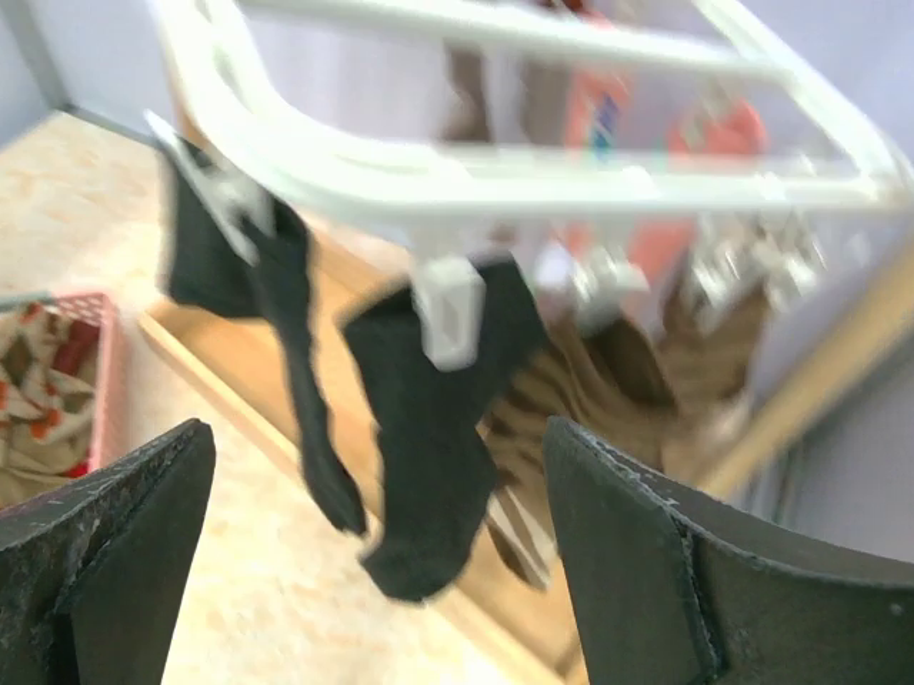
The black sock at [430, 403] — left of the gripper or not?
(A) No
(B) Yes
A
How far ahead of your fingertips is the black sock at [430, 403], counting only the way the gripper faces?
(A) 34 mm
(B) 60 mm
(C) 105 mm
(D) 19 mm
B
